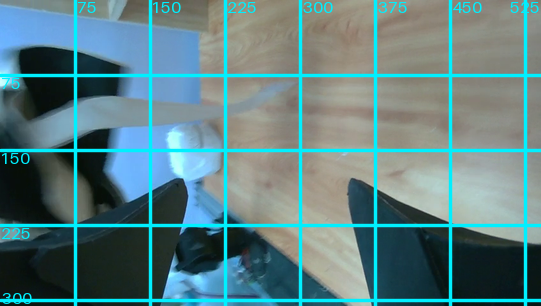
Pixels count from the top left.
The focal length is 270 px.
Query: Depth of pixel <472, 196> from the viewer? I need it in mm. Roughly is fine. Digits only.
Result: 241
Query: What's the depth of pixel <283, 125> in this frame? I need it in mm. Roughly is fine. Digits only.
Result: 461
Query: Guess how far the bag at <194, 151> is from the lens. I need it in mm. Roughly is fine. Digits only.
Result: 637
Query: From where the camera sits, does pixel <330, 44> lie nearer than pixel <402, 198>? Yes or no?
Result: No.
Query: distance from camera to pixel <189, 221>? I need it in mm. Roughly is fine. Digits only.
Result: 890
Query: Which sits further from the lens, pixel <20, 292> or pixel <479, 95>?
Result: pixel <479, 95>
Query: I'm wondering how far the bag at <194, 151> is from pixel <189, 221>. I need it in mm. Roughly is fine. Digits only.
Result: 352
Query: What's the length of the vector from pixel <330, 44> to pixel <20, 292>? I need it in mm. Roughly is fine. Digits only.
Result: 371
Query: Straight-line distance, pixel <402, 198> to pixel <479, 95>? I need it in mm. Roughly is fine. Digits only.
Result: 123
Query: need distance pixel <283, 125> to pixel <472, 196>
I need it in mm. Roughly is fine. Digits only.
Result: 282
